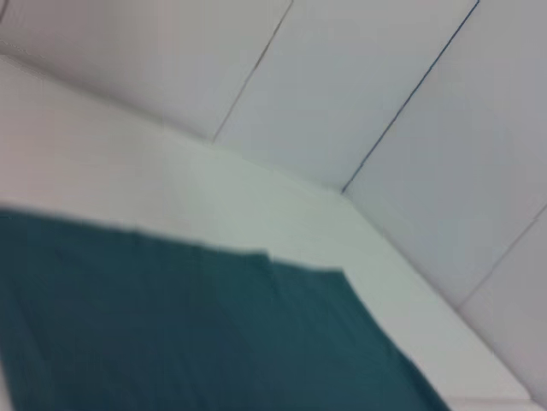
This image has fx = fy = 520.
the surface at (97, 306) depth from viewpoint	43.8 centimeters.
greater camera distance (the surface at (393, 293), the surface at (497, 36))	The surface at (497, 36).
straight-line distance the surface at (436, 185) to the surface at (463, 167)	6.3 centimeters.
